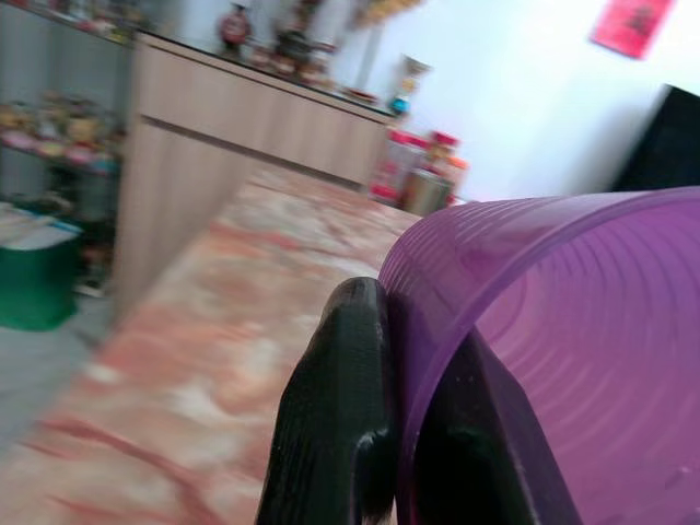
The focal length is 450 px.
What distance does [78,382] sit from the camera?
11.72 inches

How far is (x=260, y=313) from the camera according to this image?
44.1 centimetres

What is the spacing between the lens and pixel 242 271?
0.505 meters

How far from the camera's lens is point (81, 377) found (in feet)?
0.992

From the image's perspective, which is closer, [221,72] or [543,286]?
[543,286]

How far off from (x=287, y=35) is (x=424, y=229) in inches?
44.67

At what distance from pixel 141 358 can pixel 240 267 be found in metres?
0.189

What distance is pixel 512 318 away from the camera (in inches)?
5.64

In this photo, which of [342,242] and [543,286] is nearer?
[543,286]

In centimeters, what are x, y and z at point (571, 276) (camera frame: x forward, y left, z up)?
(12.9, -6.4, -0.5)

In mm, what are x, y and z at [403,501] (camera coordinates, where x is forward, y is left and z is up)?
(64, -7, -35)

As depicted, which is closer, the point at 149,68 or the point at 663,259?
the point at 663,259

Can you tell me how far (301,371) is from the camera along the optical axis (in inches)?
2.70

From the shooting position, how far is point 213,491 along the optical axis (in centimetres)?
26.0

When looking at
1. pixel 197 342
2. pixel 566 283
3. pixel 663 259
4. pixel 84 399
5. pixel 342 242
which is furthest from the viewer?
pixel 342 242

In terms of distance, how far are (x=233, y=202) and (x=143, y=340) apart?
14.71 inches

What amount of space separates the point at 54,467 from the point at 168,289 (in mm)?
204

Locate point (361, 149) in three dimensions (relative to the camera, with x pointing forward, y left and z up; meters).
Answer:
(1.056, -0.020, 0.262)

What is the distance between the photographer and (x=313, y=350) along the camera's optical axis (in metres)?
0.070

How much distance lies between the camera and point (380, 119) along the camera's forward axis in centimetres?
102.9

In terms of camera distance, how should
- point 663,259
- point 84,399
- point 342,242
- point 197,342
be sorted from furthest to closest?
1. point 342,242
2. point 197,342
3. point 84,399
4. point 663,259

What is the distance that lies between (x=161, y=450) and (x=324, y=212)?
577mm

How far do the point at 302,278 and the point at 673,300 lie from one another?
1.476 ft
